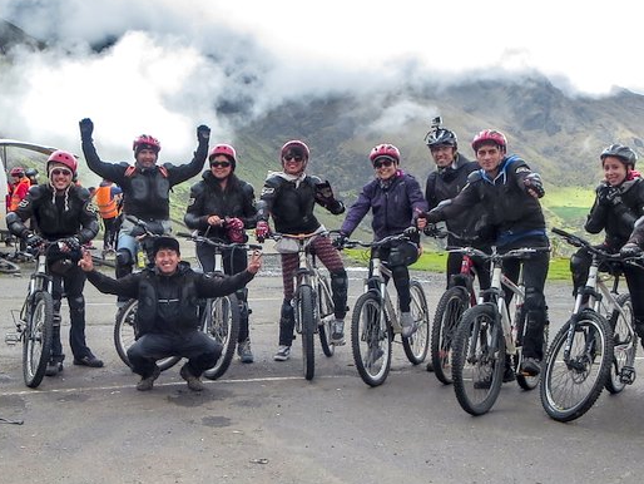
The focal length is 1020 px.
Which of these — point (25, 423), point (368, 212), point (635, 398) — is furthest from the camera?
point (368, 212)

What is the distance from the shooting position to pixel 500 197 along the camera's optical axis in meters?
9.14

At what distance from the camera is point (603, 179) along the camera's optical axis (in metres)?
9.19

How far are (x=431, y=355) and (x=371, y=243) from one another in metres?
1.17

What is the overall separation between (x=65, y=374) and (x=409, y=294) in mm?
3452

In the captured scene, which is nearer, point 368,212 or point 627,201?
point 627,201

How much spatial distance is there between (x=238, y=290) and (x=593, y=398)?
134 inches

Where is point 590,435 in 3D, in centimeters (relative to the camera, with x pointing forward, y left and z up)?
(763, -197, -143)

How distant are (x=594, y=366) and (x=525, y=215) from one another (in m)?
1.71

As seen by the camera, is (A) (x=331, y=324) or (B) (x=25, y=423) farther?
(A) (x=331, y=324)

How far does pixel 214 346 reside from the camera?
9.09 m

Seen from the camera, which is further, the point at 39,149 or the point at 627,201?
the point at 39,149

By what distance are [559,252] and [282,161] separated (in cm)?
2471

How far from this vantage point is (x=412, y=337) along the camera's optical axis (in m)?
10.3

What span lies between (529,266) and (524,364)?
0.85 m

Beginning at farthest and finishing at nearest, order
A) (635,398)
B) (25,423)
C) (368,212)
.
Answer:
(368,212)
(635,398)
(25,423)

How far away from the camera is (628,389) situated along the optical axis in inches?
372

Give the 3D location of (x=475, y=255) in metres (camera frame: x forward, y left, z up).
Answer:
(8.75, -1.29, -0.12)

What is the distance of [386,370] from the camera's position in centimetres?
938

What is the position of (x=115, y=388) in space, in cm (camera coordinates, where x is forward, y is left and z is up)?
(906, 186, -132)

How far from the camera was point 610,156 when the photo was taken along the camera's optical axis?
8887mm

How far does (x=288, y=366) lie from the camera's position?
33.6ft

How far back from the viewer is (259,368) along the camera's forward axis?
10.2 m
